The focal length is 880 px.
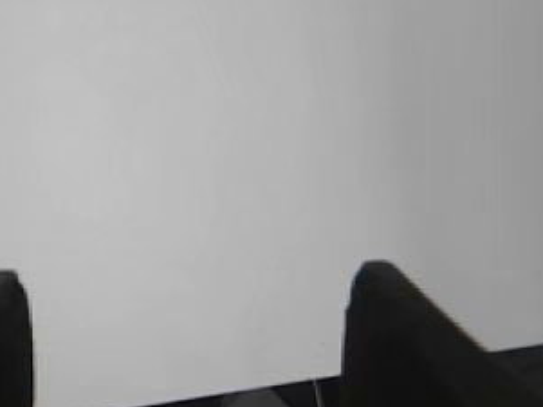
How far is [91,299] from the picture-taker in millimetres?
332

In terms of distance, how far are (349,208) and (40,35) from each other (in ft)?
0.43

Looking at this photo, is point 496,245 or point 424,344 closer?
point 424,344

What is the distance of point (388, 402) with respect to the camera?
10.2cm

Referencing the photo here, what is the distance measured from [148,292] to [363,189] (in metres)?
0.09

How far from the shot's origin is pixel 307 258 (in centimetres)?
32.6

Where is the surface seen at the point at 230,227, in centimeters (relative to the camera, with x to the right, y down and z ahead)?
(-1.5, 0.9, 32.6)

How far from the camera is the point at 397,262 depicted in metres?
0.32

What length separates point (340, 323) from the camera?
12.94 inches

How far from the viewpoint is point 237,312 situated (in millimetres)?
330

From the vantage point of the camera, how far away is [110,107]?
322 millimetres

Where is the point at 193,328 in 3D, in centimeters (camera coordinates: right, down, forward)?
(-2.9, 4.7, 33.2)

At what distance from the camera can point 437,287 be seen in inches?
12.79

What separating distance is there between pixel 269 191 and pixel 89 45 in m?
0.09

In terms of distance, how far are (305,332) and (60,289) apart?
0.09m

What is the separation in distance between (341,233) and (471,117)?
6.1cm

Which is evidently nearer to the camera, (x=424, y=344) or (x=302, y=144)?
(x=424, y=344)

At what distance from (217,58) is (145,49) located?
27 millimetres

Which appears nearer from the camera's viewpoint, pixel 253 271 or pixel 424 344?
pixel 424 344

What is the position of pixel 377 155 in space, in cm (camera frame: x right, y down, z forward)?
(3.8, -1.7, 31.9)

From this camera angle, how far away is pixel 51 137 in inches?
12.76
